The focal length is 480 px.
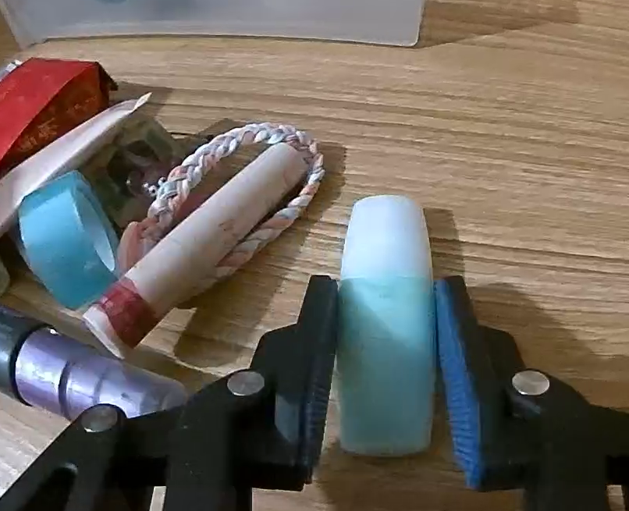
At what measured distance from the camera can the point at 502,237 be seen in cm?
13.9

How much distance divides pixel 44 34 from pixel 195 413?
27.3cm

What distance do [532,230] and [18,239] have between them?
17.1 centimetres

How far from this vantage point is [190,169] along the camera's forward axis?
0.143 m

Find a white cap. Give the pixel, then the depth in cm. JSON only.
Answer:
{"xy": [386, 240], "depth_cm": 12.1}

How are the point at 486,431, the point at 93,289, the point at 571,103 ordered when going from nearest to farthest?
the point at 486,431, the point at 93,289, the point at 571,103

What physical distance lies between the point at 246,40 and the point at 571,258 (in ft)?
0.567

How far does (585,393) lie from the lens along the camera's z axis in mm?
110

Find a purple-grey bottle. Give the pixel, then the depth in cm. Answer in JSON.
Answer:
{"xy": [39, 367], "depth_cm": 10.9}

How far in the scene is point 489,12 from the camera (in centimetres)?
20.3

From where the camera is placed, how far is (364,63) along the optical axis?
191 mm

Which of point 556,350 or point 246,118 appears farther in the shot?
point 246,118

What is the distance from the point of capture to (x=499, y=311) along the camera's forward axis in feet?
0.417

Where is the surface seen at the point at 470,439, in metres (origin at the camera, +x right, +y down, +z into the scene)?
(0.024, 0.031, 0.072)

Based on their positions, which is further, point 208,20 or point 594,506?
point 208,20

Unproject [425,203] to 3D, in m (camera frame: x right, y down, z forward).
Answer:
(0.035, -0.016, 0.150)

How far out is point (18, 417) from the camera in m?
0.128

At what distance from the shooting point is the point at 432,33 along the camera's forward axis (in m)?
0.198

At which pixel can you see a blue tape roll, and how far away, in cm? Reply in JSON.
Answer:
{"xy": [66, 242], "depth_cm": 12.0}

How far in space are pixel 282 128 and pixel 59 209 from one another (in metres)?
0.076
